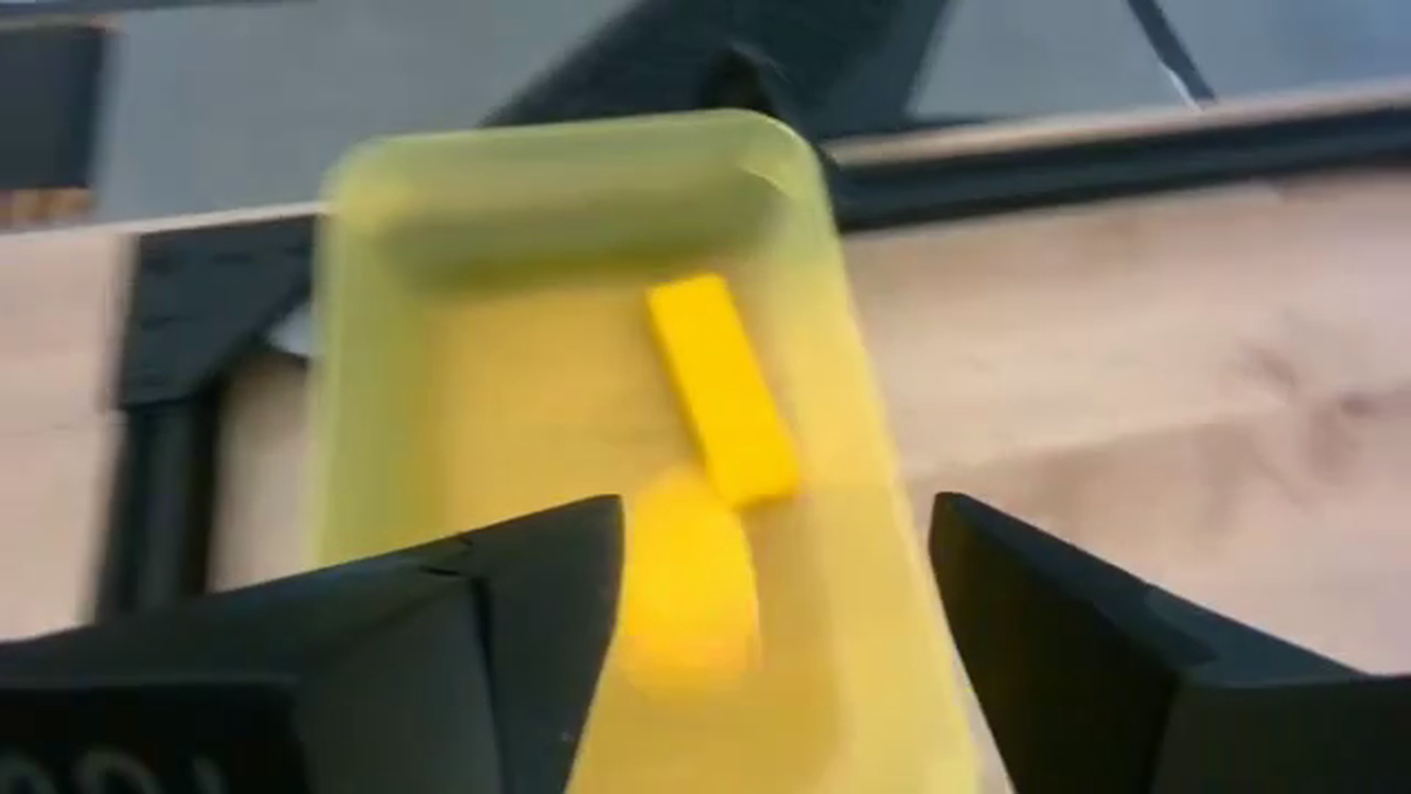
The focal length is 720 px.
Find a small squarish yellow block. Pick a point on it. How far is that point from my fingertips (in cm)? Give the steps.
Where the fingertips would meet: pixel (778, 529), depth ≈ 11.0 cm
Small squarish yellow block: pixel (688, 614), depth ≈ 20.9 cm
Forward = object depth − fingertip depth = 20.9 − 11.0 = 9.9 cm
Right of the fingertips ≈ -1.7 cm
Down from the fingertips ≈ 4.2 cm
Total distance = √(forward² + right² + down²) = √(9.9² + (-1.7)² + 4.2²) = 10.9 cm
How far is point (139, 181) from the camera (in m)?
1.225
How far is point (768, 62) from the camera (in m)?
0.248
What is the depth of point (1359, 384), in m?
0.257
